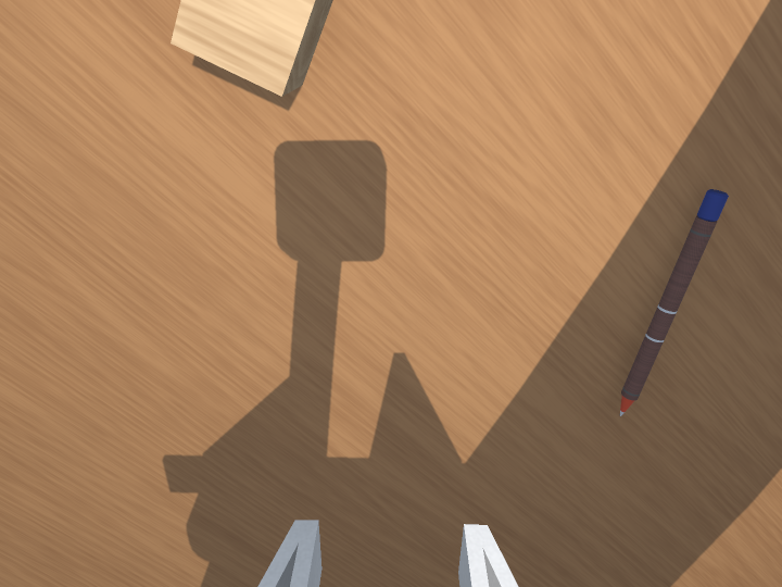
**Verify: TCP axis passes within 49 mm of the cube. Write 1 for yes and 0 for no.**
0

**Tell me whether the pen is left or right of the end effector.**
Right.

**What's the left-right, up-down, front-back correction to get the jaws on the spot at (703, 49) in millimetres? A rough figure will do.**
Right by 140 mm; up by 87 mm; forward by 195 mm.

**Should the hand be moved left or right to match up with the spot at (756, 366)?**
Right.

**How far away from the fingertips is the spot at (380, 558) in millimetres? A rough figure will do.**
334 mm.

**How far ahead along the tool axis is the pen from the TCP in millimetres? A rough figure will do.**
186 mm.

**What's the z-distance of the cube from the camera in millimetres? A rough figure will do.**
204 mm.

